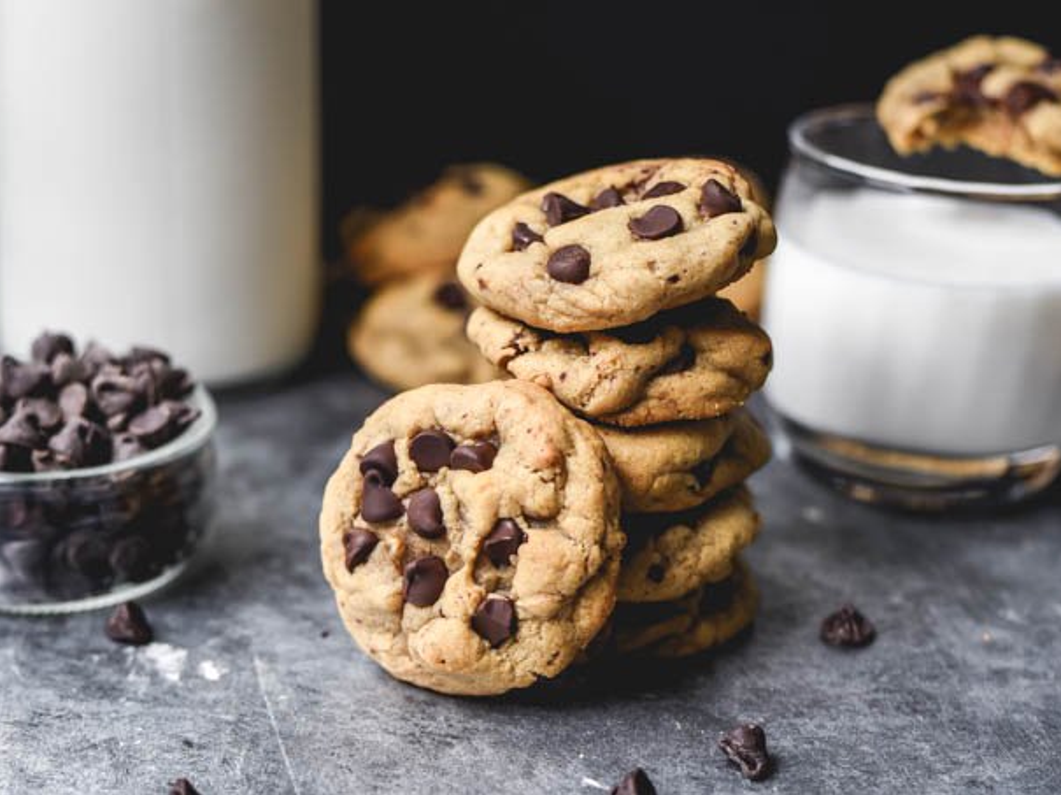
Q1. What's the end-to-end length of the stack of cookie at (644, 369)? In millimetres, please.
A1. 107 mm.

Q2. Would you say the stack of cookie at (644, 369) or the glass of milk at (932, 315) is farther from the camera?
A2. The glass of milk.

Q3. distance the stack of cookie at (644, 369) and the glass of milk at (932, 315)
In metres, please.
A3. 0.114 m.

